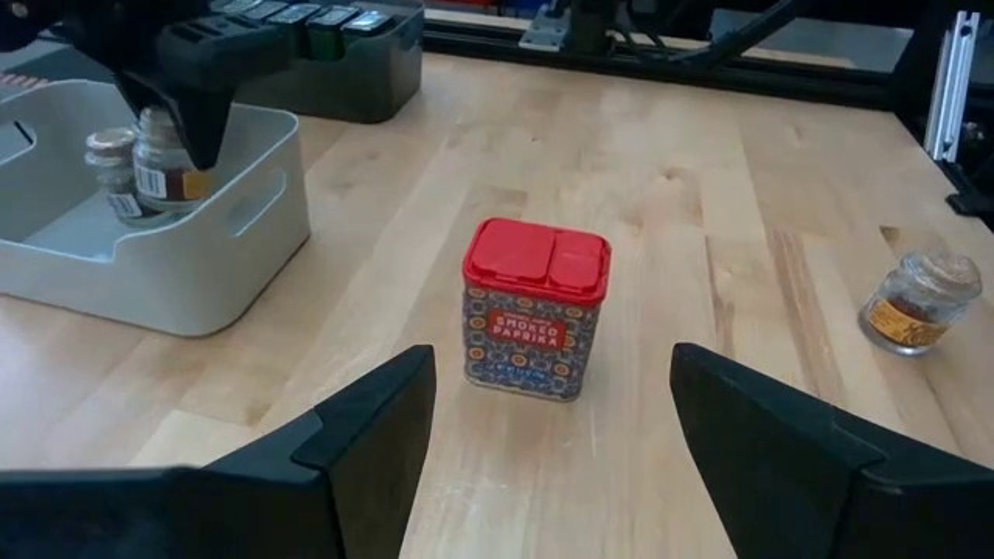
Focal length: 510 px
* **gripper advance to level with the red tin located at (533, 308):** 11.4 centimeters.
